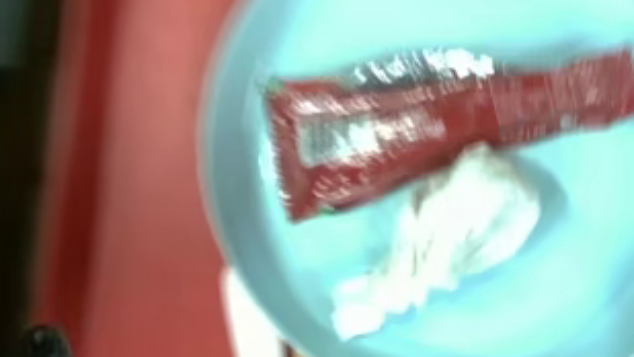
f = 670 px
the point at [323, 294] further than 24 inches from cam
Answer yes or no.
No
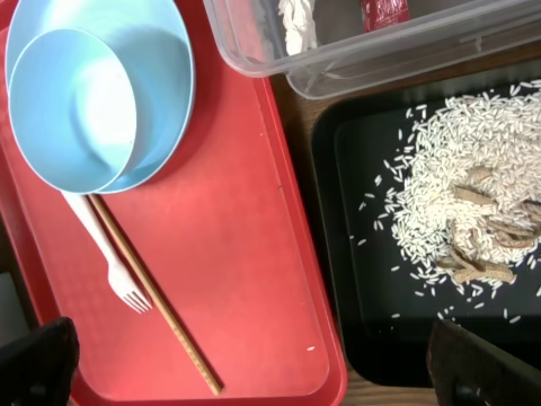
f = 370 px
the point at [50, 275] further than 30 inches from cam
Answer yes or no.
No
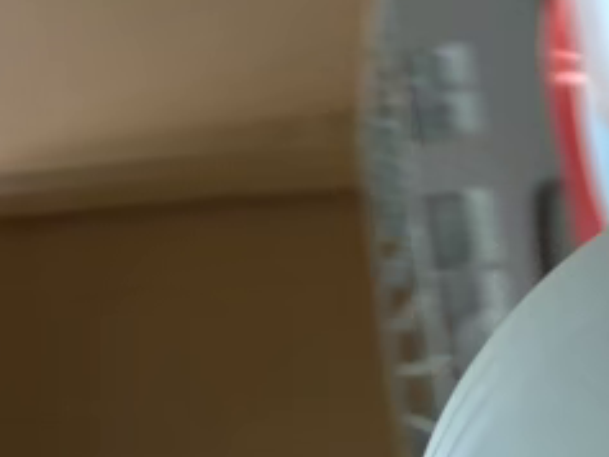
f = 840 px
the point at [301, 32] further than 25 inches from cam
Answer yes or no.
Yes
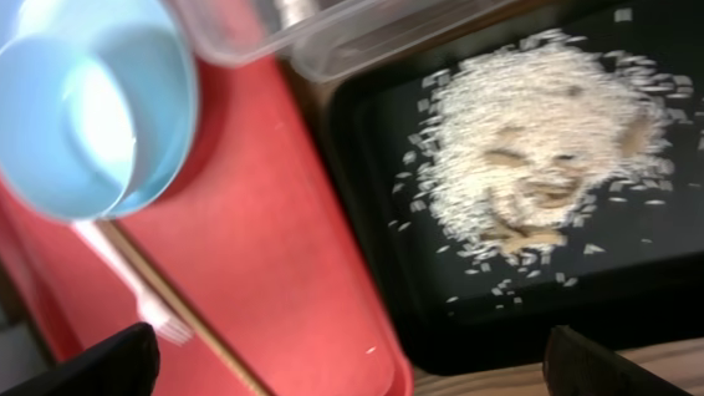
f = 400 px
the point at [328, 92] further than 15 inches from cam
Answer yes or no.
No
